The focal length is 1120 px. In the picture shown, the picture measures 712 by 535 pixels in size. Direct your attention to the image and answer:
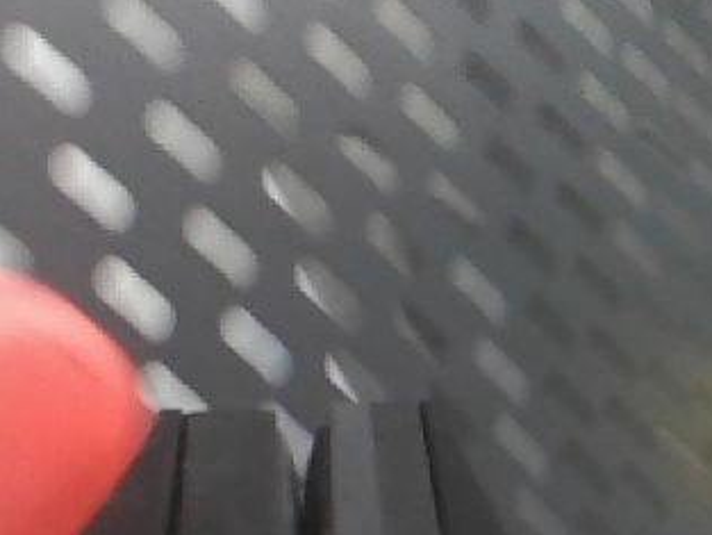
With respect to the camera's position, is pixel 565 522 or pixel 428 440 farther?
pixel 565 522

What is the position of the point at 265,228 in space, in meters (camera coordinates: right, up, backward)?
(-0.013, 0.006, -0.164)

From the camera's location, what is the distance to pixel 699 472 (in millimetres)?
240

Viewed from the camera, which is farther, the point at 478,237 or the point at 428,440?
the point at 478,237

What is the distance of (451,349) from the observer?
193mm

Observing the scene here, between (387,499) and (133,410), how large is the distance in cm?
4.6

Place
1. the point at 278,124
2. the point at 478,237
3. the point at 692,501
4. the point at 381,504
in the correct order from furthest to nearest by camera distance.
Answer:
the point at 692,501
the point at 478,237
the point at 278,124
the point at 381,504

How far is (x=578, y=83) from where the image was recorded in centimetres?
21.2

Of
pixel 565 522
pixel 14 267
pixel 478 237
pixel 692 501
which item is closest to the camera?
pixel 14 267

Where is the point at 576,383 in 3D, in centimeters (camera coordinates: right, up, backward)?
(4.1, -2.1, -21.4)

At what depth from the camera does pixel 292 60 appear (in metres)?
0.170

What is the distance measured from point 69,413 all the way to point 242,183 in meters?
0.049

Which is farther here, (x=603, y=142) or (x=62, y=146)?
(x=603, y=142)

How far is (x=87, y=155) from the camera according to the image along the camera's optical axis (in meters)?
0.147

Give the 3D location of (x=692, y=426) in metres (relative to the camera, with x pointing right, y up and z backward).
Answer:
(0.069, -0.033, -0.240)

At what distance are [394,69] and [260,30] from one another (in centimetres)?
2.7

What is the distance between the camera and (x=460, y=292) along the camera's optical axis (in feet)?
0.627

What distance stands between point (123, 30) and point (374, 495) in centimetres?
8.4

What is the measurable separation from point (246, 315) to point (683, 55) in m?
0.116

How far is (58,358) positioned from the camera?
128 mm

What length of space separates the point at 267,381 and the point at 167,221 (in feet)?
0.097

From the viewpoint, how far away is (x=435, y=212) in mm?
187

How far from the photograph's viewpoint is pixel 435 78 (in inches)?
7.48
